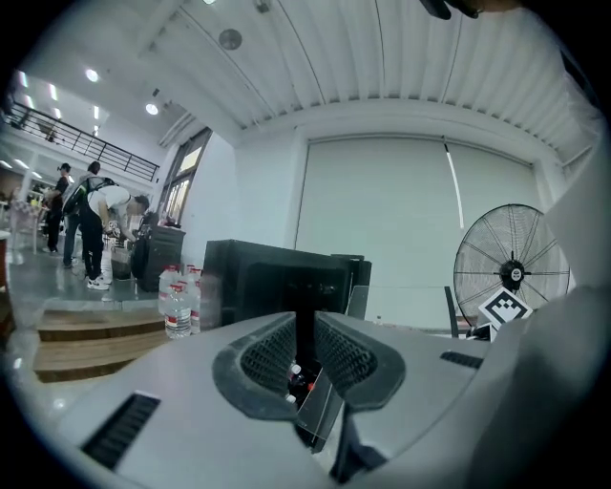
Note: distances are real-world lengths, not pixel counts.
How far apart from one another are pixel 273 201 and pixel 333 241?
852 mm

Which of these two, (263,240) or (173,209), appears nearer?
(263,240)

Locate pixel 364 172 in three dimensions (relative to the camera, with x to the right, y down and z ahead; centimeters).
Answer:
(71.3, -84.3, 157.7)

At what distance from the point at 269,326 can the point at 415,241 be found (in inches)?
64.62

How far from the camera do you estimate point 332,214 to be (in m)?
1.636

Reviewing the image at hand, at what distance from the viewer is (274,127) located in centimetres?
184.5

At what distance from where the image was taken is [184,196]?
10.643 feet

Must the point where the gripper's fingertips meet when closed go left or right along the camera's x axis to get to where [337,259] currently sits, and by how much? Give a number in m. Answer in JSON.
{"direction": "right", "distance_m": 0.095}

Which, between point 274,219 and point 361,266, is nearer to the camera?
point 361,266

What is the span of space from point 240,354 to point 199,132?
22.507 ft

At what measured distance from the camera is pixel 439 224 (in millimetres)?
1182

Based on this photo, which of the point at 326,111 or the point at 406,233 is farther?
the point at 326,111

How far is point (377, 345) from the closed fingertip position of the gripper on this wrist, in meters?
0.058

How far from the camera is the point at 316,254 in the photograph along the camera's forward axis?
38.3cm

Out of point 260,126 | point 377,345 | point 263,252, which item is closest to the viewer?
point 377,345

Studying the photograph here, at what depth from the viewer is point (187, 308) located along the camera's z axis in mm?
1099

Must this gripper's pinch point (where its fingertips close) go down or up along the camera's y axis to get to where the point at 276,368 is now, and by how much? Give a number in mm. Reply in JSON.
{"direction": "down", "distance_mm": 32}

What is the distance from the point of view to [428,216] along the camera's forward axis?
4.079 feet

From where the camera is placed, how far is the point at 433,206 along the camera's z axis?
4.035 feet

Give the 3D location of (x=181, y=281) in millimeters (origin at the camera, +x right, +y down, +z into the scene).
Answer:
(-1290, 412, 1219)

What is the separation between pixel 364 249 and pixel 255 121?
2.577 metres

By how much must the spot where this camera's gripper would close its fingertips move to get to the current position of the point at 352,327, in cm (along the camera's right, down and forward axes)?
(2.2, 0.1, -2.8)

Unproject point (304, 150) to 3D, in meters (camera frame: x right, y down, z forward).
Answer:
(-0.015, -1.303, 1.852)

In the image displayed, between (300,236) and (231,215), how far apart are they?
1069mm

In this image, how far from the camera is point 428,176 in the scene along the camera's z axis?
1293mm

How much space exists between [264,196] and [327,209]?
81.1 cm

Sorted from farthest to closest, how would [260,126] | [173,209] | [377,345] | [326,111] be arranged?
[173,209], [260,126], [326,111], [377,345]
